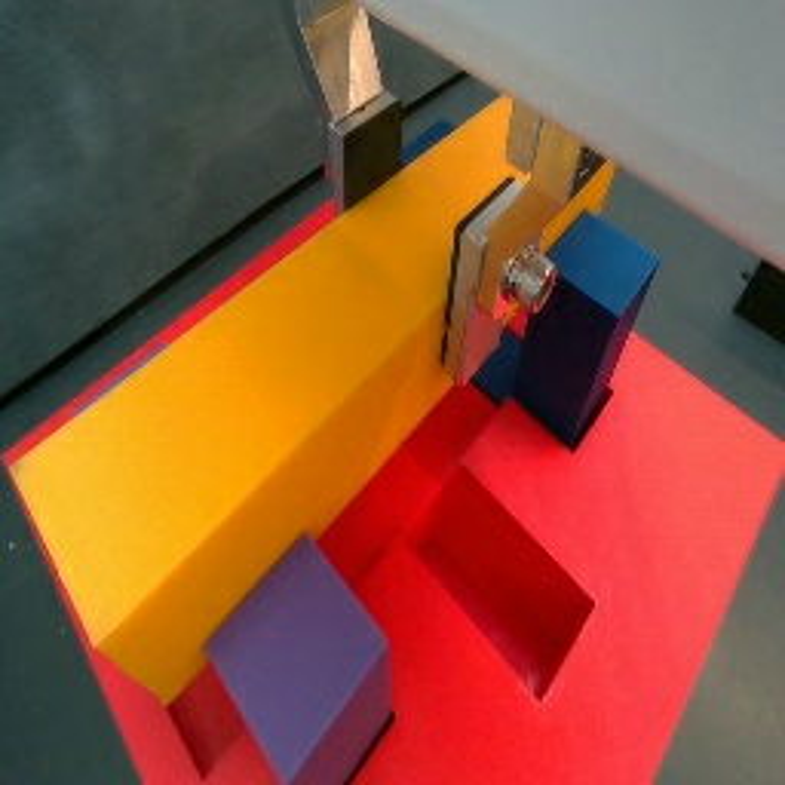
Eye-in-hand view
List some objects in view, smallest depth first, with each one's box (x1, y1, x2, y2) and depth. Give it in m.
purple block: [209, 537, 392, 785], 0.103 m
blue block: [515, 212, 659, 448], 0.171 m

